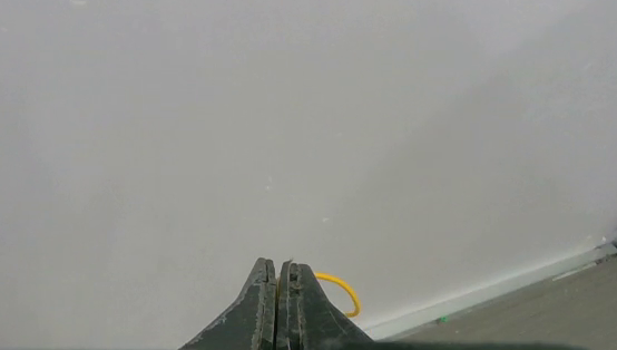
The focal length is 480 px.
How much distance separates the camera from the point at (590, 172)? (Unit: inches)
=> 27.0 inches
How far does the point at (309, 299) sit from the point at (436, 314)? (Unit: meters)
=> 0.657 meters
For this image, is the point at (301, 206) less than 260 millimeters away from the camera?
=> no
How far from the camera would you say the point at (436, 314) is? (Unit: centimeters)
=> 70.9 centimeters
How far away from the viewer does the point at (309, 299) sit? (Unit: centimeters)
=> 10.6 centimeters
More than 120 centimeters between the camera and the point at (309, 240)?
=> no
